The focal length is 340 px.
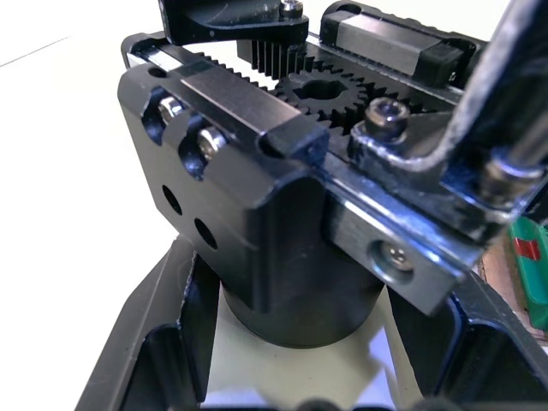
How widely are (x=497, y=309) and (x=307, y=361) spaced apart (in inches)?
1.86

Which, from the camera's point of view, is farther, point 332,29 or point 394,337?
point 394,337

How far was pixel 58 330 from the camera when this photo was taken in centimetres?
9.0

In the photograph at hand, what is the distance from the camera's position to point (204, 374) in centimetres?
6.9

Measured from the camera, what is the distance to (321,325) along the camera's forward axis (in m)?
0.077

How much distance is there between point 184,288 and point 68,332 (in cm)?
5.1

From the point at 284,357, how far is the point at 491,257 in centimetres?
7.4

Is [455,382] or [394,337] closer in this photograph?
[455,382]

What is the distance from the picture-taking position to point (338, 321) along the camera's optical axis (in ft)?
0.253

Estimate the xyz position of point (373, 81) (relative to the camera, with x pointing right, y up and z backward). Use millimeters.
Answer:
(19, 23, -63)

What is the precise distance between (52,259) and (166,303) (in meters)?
0.067

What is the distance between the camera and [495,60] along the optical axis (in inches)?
1.31

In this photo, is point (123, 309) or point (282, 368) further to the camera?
point (282, 368)

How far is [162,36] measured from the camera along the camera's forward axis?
0.223 feet

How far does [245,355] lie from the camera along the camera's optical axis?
89 mm

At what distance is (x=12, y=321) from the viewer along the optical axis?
9.2cm

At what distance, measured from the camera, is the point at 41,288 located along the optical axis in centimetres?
9.8

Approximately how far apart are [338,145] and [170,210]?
0.110ft

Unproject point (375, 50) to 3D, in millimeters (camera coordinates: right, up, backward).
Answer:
(20, 30, -65)

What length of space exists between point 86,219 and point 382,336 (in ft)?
0.337

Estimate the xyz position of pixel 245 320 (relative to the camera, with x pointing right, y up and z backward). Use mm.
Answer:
(-7, -30, -86)
